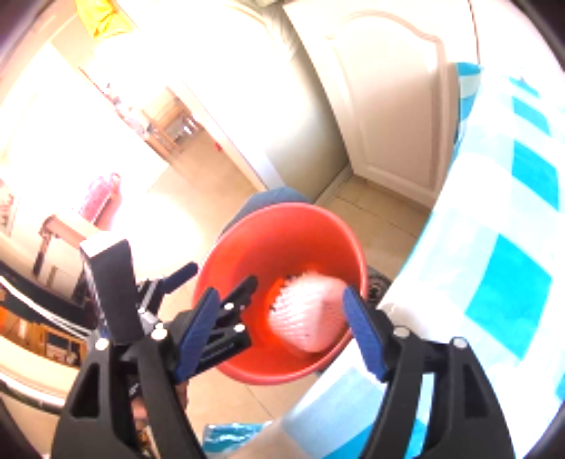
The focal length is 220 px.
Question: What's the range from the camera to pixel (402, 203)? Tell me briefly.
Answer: It's roughly 72.4 cm from the lens.

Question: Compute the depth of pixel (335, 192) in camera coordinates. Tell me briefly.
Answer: Pixel (335, 192) sits about 87.4 cm away.

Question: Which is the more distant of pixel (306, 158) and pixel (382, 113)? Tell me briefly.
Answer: Pixel (306, 158) is farther.

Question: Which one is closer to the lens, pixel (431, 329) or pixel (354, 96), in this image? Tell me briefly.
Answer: Pixel (431, 329) is closer.

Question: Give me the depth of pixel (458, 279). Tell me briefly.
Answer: That's 8.6 cm.

